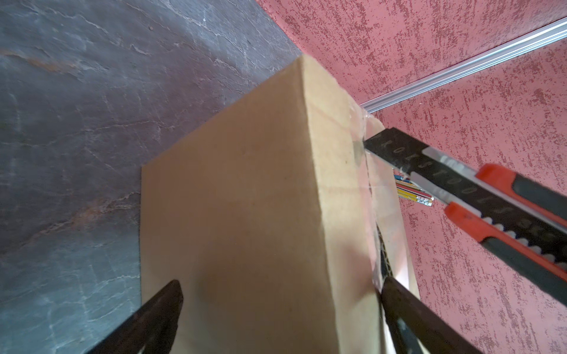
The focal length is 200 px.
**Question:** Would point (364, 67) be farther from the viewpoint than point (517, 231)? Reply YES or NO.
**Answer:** YES

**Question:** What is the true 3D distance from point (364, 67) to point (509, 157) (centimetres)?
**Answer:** 45.3 cm

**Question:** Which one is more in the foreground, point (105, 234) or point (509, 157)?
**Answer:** Point (105, 234)

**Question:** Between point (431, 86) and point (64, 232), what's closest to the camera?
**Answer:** Point (64, 232)

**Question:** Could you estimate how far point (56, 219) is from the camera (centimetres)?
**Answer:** 12.6 cm

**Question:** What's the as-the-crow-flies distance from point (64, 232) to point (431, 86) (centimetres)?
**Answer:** 88.7 cm

